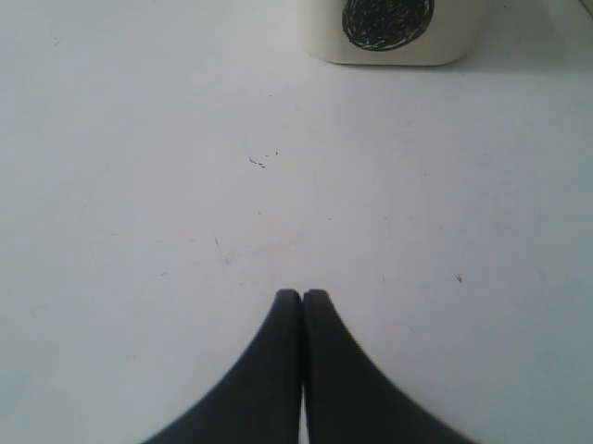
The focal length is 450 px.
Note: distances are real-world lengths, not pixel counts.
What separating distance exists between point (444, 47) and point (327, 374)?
0.349 meters

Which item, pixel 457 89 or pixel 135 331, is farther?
pixel 457 89

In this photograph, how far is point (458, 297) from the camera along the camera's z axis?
0.239 meters

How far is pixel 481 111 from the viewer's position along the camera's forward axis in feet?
1.141

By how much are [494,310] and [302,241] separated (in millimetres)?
106

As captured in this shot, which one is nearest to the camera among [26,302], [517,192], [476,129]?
[26,302]

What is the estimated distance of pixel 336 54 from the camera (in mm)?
382

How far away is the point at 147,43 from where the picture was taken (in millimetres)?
424

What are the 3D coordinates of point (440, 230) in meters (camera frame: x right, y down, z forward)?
(0.086, 0.017, 0.269)

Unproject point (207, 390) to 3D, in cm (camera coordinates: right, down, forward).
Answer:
(-4.0, 8.6, 20.8)

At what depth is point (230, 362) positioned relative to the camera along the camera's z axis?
216 mm

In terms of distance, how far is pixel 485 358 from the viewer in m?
0.216

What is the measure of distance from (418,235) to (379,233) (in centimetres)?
2.2

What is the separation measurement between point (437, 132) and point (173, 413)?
249 millimetres

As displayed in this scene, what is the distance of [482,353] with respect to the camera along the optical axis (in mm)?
218

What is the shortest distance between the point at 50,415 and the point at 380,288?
16.5cm

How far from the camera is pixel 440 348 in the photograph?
0.721 feet

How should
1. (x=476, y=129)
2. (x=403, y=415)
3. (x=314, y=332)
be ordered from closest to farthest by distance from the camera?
(x=403, y=415)
(x=314, y=332)
(x=476, y=129)

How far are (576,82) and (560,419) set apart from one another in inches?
11.02

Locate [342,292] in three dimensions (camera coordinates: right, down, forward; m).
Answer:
(0.025, 0.048, 0.241)

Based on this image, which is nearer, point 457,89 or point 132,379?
point 132,379

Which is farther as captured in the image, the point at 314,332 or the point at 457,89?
the point at 457,89

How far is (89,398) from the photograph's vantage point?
0.206 m
